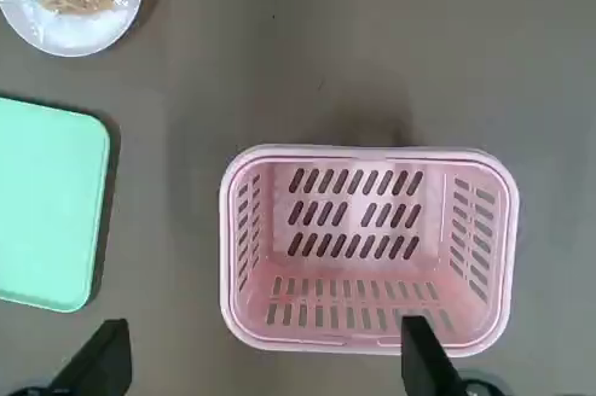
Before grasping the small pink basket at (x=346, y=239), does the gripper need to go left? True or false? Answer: false
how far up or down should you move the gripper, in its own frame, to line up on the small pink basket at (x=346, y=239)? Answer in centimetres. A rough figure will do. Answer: It's 10 cm down in the gripper's frame.
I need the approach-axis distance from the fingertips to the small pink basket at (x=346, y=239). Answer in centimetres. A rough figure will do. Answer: 43 cm along the approach axis.
